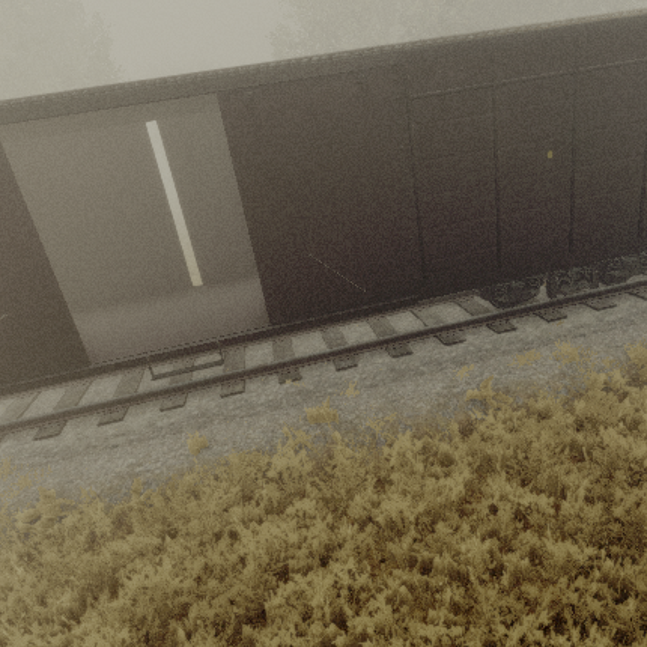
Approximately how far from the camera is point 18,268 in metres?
6.87

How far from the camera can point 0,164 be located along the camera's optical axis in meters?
6.42

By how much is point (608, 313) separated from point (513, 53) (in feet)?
16.4

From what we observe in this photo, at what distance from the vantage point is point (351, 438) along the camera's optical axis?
7211 millimetres

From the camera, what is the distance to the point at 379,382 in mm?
8234

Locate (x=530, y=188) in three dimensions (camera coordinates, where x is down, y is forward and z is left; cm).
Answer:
(-216, 764, -334)

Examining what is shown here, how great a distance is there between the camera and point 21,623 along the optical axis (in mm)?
5233

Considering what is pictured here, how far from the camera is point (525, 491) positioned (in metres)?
5.77

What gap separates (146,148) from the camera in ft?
31.8

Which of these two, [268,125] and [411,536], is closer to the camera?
[411,536]

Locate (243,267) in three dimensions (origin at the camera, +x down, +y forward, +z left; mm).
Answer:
(-1231, 10753, 1750)

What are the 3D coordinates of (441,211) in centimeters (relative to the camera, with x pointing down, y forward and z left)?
(-176, 754, -187)

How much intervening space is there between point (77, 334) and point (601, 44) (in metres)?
8.88

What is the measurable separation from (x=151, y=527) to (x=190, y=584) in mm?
1331

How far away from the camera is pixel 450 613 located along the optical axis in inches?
188

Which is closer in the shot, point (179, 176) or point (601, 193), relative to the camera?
point (601, 193)

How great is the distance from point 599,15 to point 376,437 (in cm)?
773

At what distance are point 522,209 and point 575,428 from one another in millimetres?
3532

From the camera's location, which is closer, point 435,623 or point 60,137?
point 435,623

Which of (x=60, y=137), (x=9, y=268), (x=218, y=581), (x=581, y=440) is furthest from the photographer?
(x=60, y=137)

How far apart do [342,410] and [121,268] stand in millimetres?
5837

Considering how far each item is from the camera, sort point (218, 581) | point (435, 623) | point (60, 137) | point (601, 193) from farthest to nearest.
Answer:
1. point (60, 137)
2. point (601, 193)
3. point (218, 581)
4. point (435, 623)

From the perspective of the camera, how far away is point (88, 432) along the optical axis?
8.19 meters
